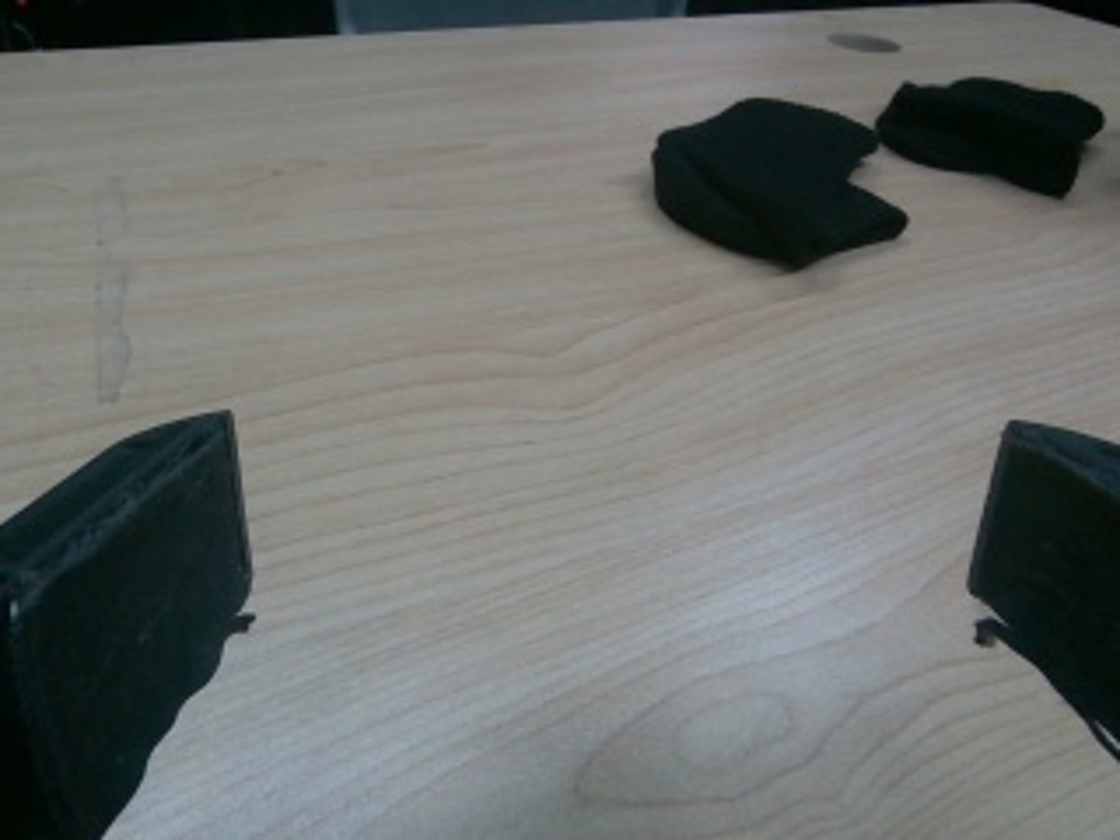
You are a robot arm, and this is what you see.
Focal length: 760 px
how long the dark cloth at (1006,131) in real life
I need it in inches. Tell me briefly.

The true length of the dark cloth at (1006,131), not its pixel size, is 3.4 in.

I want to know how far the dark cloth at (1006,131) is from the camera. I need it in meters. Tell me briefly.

The dark cloth at (1006,131) has a depth from the camera of 0.340 m.

